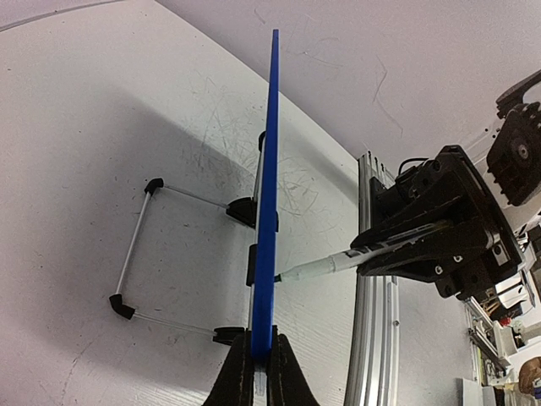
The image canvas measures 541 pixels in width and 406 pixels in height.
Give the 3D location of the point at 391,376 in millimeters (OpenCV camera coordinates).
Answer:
(196, 272, 350)

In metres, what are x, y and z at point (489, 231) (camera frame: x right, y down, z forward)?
(0.139, 0.020, 0.138)

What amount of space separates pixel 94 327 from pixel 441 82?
0.792 metres

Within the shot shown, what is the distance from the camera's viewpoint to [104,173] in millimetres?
279

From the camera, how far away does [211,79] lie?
0.513 meters

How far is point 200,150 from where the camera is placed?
390mm

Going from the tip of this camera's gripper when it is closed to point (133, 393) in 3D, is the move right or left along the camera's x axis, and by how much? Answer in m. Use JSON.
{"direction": "left", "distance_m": 0.107}

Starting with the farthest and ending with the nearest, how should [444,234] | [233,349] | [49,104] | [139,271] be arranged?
[49,104] > [139,271] > [444,234] > [233,349]

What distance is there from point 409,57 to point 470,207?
0.572 meters

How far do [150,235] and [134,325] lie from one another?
94 millimetres

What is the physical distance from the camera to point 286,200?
0.446 m

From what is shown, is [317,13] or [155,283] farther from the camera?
[317,13]

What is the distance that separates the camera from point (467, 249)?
13.7cm

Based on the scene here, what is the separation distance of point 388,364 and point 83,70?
2.062 feet

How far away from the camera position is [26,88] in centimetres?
25.7

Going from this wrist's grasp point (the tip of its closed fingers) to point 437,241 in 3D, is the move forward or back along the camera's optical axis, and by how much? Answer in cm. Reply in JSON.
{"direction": "forward", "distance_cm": 5.1}

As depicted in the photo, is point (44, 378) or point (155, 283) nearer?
point (44, 378)

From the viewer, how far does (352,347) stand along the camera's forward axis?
0.361m

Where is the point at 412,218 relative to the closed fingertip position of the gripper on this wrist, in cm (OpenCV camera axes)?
(9.0, -3.9, 6.5)

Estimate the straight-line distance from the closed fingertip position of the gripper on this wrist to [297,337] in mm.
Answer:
253

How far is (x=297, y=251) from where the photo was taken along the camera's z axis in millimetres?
399

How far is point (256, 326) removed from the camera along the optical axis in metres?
0.077

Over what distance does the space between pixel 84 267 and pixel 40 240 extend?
0.049 m

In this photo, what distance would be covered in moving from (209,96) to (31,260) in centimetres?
38.5

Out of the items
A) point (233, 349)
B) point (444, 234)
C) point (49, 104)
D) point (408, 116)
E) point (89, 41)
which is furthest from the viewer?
point (408, 116)

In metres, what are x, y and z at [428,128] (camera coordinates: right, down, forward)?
(0.433, -0.180, 0.653)

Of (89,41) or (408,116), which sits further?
(408,116)
